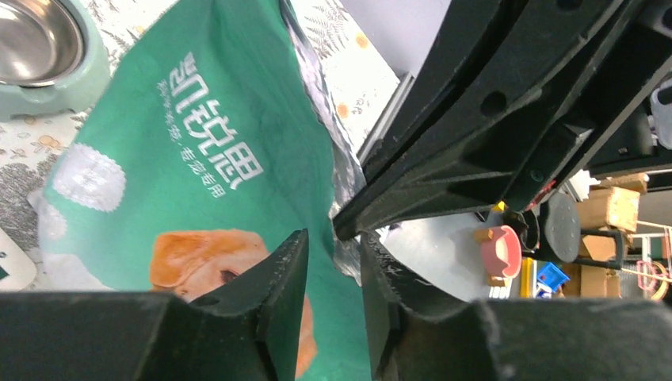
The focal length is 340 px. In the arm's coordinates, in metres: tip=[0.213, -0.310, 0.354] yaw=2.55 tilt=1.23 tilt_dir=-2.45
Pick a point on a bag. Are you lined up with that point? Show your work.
Bag: at (194, 174)
Going straight down, the gripper lands at: (332, 237)
Gap right in the image ≈ -0.049 m
Gap up in the image ≈ 0.031 m
Image right, in the arm's axes = (cos(yaw), sin(yaw)) = (cos(2.55), sin(2.55)) = (-0.830, 0.558)
Image up, in the arm's axes = (-sin(yaw), cos(yaw)) = (-0.558, -0.830)
Move = gap right · image right + gap up · image up = -0.049 · (-0.830, 0.558) + 0.031 · (-0.558, -0.830) = (0.023, -0.053) m
Goal = tip + move = (0.213, -0.310) + (0.023, -0.053) = (0.236, -0.363) m
Distance to move = √(0.023² + (-0.053)²) = 0.058 m
Lined up (within 0.02 m)? 0.058 ≥ 0.02, so no
